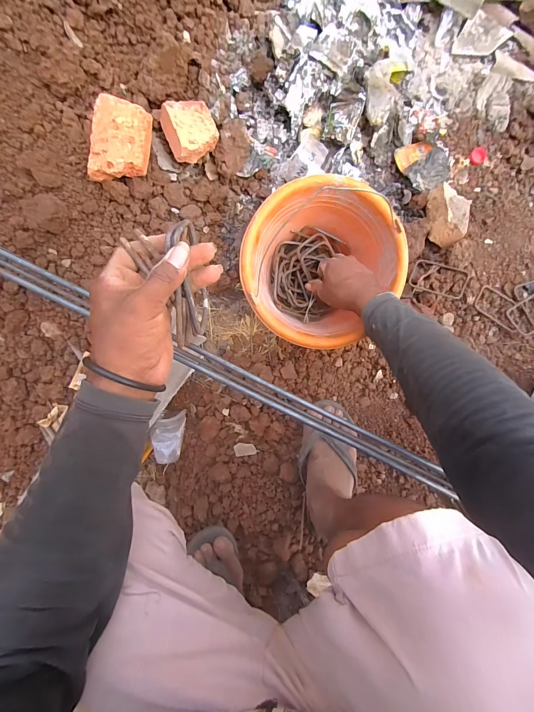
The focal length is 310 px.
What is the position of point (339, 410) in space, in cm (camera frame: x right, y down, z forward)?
(14.1, 10.5, 60.0)

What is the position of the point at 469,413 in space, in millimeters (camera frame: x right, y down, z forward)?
(192, 55, 292)

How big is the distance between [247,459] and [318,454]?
14.6 cm

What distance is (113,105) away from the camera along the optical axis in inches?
18.49

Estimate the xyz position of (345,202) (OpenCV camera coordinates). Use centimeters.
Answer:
(12.2, -24.1, 48.3)

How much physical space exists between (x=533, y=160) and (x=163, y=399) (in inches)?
34.42

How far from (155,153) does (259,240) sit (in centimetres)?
27.3

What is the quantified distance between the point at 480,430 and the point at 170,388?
463 mm

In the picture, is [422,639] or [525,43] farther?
[525,43]

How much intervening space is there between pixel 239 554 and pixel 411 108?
0.946 m

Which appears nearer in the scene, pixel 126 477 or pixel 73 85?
pixel 126 477

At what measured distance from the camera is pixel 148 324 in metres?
0.230

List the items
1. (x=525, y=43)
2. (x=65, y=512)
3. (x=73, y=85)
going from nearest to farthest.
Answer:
(x=65, y=512) < (x=73, y=85) < (x=525, y=43)

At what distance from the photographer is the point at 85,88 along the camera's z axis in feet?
1.660

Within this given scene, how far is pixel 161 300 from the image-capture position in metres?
0.238

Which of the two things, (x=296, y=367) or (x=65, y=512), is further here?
(x=296, y=367)

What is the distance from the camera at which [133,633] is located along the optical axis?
275 mm

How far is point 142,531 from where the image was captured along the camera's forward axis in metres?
0.326

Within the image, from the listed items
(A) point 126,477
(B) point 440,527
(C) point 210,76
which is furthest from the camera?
(C) point 210,76

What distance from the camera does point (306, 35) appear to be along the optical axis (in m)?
0.555

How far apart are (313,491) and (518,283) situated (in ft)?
1.880

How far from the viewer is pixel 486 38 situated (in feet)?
2.050

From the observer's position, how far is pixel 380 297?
1.332ft
